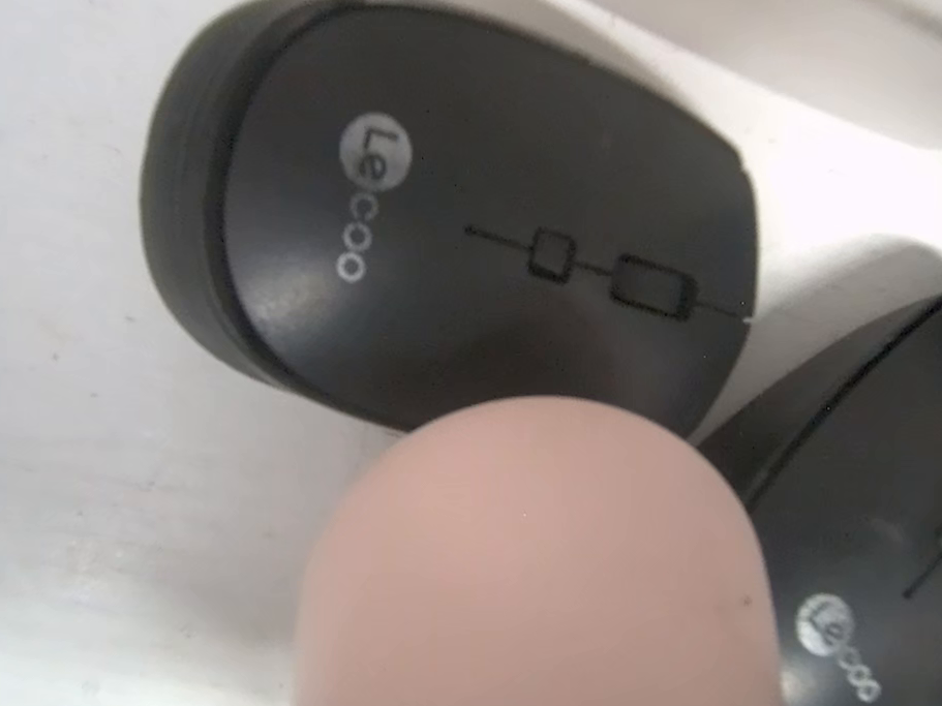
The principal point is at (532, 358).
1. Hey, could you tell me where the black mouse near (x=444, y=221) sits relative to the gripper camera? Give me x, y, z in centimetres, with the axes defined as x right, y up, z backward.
(-1.2, 1.6, -9.2)
